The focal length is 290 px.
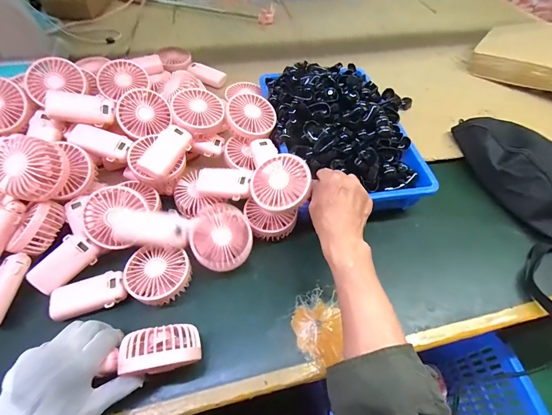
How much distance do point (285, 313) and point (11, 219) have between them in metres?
0.400

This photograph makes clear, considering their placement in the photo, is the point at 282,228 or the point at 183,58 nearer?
the point at 282,228

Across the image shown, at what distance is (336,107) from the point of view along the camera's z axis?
1.792 ft

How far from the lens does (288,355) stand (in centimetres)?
39.4

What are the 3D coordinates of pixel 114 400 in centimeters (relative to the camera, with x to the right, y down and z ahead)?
(-17.4, 20.8, 31.8)

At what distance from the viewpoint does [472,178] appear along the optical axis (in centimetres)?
61.5

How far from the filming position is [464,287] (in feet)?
1.591

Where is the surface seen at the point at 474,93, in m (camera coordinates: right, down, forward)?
(0.498, -0.285, 0.736)

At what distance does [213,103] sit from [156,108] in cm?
10.4

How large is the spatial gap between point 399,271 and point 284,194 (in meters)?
0.244

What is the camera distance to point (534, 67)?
0.701 m

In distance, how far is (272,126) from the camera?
52.0 cm

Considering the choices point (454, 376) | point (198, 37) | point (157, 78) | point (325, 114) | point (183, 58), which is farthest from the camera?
point (198, 37)

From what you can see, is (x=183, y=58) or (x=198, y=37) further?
(x=198, y=37)

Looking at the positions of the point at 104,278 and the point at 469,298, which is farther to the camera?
the point at 469,298

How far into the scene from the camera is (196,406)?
1.171ft

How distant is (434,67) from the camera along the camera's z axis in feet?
2.783

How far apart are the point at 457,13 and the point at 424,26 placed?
14.4 cm

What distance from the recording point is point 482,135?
58.8 cm

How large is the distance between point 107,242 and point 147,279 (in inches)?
3.15

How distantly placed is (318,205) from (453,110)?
0.549 meters

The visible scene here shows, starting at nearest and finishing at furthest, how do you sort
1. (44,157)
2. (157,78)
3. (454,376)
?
1. (44,157)
2. (157,78)
3. (454,376)

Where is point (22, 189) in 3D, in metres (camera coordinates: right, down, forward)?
(-0.346, -0.024, 0.401)
